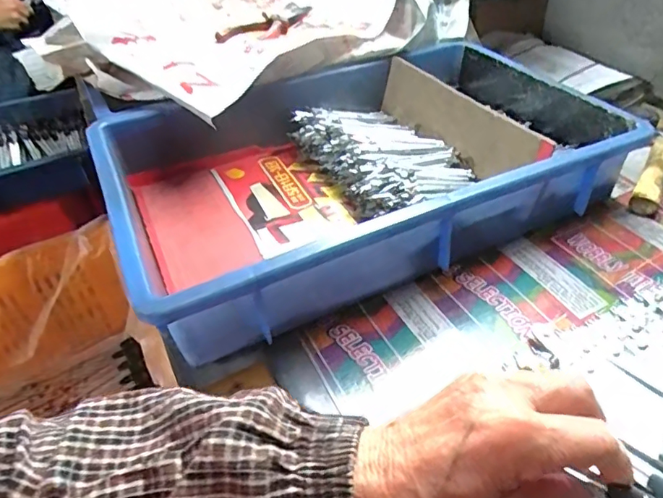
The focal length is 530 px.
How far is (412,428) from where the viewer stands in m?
0.230

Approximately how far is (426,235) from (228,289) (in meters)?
0.150

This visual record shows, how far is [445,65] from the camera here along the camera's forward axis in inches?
24.57

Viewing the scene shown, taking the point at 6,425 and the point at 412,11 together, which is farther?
the point at 412,11

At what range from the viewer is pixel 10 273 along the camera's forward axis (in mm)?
688

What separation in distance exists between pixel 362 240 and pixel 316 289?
0.157 feet

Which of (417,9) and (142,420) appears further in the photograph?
(417,9)

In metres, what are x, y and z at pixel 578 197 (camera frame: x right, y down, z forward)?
(0.214, -0.044, 0.441)

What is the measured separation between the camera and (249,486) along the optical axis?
21.9cm

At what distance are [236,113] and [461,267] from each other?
0.891 feet

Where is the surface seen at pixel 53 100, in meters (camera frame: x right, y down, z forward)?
(-0.486, -0.261, 0.968)

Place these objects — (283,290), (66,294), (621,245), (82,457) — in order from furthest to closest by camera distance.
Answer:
(66,294) > (621,245) > (283,290) > (82,457)

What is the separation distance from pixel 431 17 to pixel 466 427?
50.8 cm

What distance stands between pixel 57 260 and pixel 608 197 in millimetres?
648

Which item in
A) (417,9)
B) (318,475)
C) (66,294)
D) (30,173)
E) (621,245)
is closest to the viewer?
(318,475)

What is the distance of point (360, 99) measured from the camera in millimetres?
589

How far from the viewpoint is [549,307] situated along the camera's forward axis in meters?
0.388

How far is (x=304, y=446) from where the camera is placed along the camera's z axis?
23.5 centimetres

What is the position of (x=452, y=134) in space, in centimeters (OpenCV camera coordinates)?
(12.0, -11.4, 51.4)

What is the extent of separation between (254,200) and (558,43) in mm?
492

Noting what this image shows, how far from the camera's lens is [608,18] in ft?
2.101

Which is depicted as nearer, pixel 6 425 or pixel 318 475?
pixel 318 475

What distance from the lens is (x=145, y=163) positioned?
540mm
